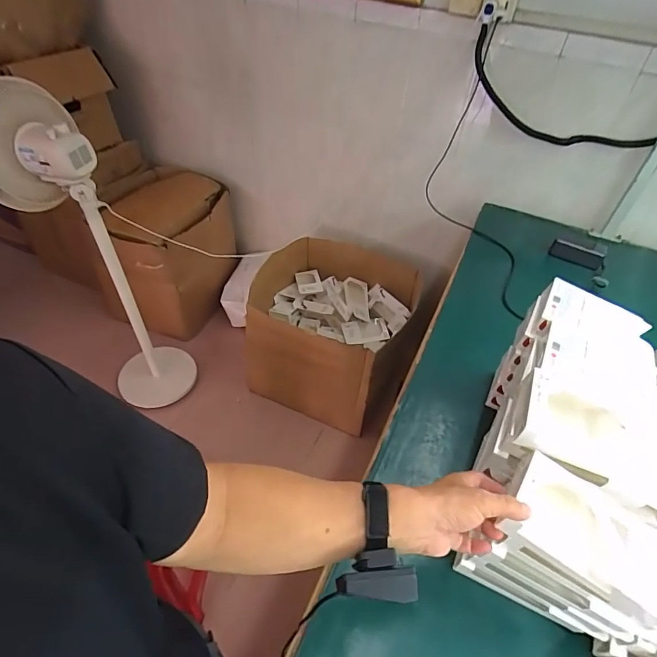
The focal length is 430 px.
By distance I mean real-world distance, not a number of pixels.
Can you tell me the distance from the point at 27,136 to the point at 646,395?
51.34 inches

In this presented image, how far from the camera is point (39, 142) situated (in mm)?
979

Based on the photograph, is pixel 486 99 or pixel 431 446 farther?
pixel 486 99

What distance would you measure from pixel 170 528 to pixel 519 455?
0.427m

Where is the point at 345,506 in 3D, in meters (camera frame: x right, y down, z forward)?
(0.016, 0.173, 0.419)

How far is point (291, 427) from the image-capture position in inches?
65.41

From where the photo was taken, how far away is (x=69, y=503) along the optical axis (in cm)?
21.1

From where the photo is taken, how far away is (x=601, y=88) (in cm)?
123.2

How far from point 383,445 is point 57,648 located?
1.909 ft

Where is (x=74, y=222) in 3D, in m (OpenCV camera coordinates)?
(-0.910, -0.378, 1.540)

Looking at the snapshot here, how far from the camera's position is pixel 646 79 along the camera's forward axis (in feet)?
3.831

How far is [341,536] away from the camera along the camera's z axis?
408 millimetres

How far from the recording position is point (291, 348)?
55.58 inches

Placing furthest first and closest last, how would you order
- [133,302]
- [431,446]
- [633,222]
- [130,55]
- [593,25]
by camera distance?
[130,55] → [133,302] → [633,222] → [593,25] → [431,446]

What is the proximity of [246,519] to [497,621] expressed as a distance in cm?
41.2

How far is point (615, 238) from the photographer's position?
1297 mm

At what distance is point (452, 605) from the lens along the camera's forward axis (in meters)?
0.581

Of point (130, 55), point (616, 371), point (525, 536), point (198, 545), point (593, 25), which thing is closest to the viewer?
point (198, 545)

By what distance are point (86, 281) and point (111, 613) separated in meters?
1.927

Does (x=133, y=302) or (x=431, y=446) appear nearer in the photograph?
(x=431, y=446)

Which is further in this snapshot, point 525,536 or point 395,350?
point 395,350

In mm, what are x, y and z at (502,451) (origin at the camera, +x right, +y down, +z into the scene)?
(229, 162, 566)

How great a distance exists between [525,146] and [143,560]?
1429 millimetres
